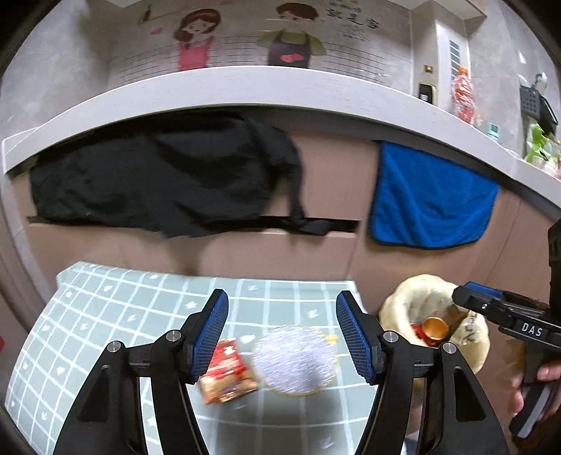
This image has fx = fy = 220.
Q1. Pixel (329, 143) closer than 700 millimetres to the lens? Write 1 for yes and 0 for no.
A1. 1

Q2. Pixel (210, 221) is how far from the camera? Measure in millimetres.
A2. around 318 millimetres

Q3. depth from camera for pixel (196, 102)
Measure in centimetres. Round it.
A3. around 21 centimetres

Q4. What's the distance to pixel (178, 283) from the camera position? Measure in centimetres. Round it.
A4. around 35 centimetres

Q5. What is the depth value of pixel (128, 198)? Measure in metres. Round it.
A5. around 0.27 metres

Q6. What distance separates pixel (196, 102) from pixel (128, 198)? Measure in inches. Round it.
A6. around 7 inches

